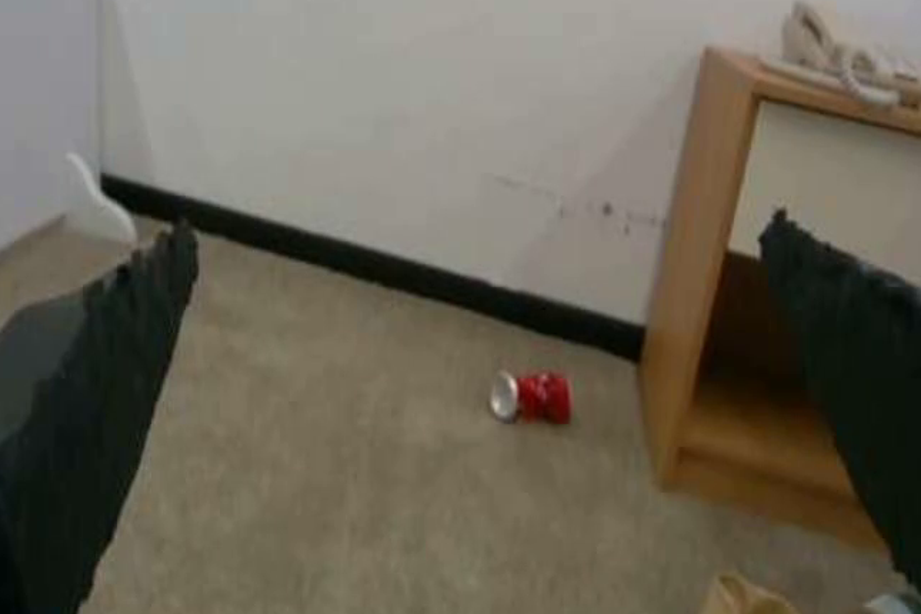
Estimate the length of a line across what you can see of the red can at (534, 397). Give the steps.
Real span ≈ 12.2 cm
Opposite edges: (490, 397), (570, 397)
Span in pixels = 570 - 490 = 80 px
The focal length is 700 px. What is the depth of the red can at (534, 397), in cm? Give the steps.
Depth = focal length * real span / span in pixels = 700 * 12.2 / 80 = 106.8 cm
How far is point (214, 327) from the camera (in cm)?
110.0
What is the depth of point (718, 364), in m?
1.106
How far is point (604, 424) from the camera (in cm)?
107.7
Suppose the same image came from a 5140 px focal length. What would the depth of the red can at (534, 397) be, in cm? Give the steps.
Depth = focal length * real span / span in pixels = 5140 * 12.2 / 80 = 783.8 cm
